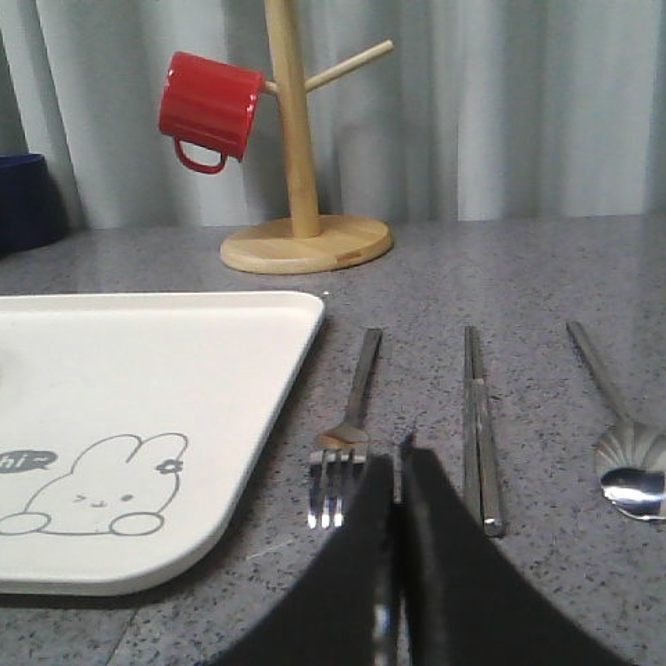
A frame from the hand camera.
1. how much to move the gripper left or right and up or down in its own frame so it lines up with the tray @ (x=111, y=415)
It's 14 centimetres left and 10 centimetres down in the gripper's frame.
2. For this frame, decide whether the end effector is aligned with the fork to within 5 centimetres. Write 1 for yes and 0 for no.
0
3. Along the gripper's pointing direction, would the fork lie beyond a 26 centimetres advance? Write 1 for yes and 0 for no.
0
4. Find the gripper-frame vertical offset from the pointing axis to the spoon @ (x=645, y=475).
The gripper should go 8 centimetres down.
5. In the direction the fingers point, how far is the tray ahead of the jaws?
Looks like 21 centimetres.
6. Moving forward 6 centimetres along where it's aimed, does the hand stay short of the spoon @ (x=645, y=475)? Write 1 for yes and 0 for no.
1
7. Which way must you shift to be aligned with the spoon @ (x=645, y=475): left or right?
I'd say right.
